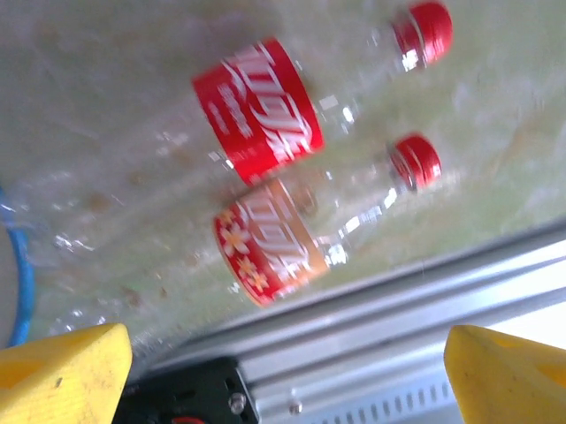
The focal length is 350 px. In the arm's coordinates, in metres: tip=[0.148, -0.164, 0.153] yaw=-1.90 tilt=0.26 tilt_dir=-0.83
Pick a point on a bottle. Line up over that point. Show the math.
Bottle: at (266, 109)
Going straight down, the gripper lands at: (266, 222)
Offset right in the image: about 0.000 m
Offset up in the image: about 0.056 m
Image right, in the arm's axes = (cos(yaw), sin(yaw)) = (cos(-1.90), sin(-1.90)) = (-0.323, -0.946)
Image up, in the arm's axes = (-sin(yaw), cos(yaw)) = (0.946, -0.323)
Move = offset right * image right + offset up * image up = 0.000 * (-0.323, -0.946) + 0.056 * (0.946, -0.323) = (0.053, -0.018) m
Target = tip + move = (0.148, -0.164) + (0.053, -0.018) = (0.201, -0.182) m
Length of the move = sqrt(0.053^2 + (-0.018)^2) = 0.056 m
Lined up to begin with (within 0.02 m)? 0.056 >= 0.02, so no
